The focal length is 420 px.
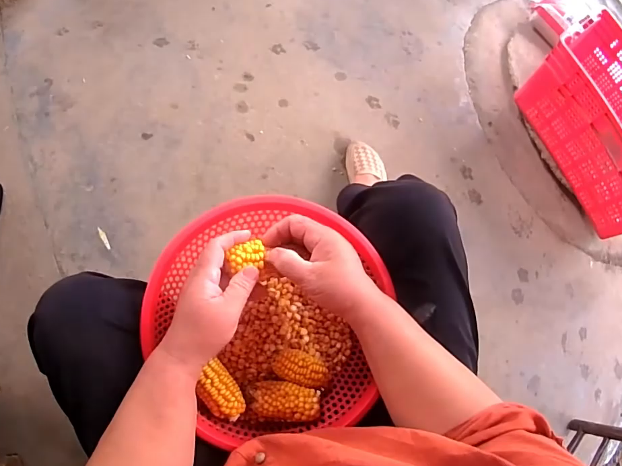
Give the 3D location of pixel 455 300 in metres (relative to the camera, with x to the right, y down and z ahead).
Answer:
(0.175, 0.081, 0.473)

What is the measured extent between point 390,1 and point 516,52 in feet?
1.619

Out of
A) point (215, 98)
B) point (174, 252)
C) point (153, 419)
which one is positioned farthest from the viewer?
point (215, 98)

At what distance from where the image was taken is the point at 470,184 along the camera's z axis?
1106 mm

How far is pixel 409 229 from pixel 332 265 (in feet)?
0.416

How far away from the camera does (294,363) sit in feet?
1.594

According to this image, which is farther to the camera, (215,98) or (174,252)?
(215,98)

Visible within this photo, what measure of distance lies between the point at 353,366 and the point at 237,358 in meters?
0.152

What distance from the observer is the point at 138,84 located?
0.977 meters

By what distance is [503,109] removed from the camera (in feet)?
3.999

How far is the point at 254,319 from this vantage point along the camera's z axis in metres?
0.505

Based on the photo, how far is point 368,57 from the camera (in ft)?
3.758

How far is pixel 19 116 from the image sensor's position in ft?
2.935

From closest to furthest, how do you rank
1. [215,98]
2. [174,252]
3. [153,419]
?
1. [153,419]
2. [174,252]
3. [215,98]

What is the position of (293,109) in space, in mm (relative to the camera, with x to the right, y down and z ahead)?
(-40, -320, 1044)

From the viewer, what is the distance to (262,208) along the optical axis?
1.606 ft

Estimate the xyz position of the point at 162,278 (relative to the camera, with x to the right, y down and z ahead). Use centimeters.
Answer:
(-16.8, 5.4, 45.3)

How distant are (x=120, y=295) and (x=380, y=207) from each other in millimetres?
350

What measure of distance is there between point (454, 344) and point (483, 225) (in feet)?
2.310

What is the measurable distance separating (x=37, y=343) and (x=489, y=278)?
1.042m

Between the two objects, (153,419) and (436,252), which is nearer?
(153,419)

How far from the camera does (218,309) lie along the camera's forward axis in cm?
39.6

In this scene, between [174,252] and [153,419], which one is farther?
[174,252]
